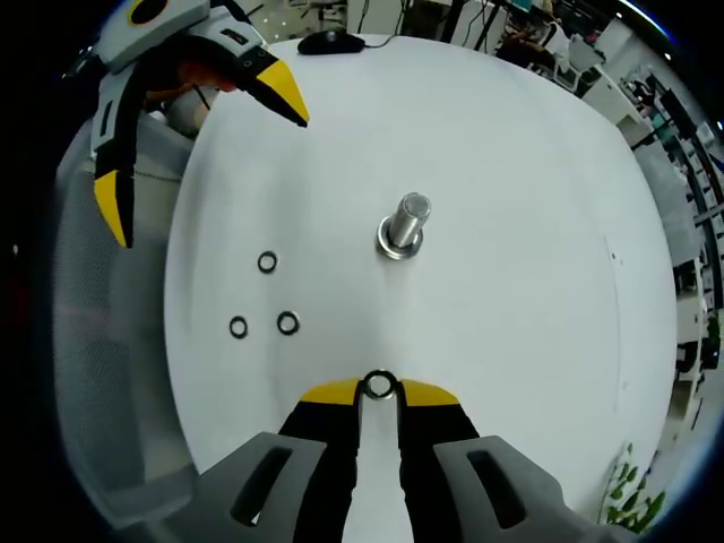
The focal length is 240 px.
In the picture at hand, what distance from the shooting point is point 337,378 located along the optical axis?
0.569ft

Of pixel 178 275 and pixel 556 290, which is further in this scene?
pixel 556 290

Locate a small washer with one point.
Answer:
[381, 386]

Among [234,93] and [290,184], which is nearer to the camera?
[290,184]

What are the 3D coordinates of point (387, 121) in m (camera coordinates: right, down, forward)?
(0.018, -0.172, 0.226)

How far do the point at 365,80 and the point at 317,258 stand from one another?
0.255 m

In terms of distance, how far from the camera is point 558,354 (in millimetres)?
190

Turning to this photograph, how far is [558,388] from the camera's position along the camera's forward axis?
0.183 metres

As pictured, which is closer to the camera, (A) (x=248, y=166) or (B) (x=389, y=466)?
(B) (x=389, y=466)

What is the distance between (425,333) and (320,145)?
8.01 inches

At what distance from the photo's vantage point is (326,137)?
0.708ft

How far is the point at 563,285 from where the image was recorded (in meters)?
0.206

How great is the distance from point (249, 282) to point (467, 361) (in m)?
0.195

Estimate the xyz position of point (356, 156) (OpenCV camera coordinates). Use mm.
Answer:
(-14, -117, 213)

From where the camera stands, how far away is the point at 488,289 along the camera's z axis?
0.197 metres

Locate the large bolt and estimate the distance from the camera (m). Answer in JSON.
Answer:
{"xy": [404, 224], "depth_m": 0.145}

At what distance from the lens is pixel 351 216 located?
20.0 cm

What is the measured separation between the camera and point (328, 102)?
228mm

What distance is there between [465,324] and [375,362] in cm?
8.2
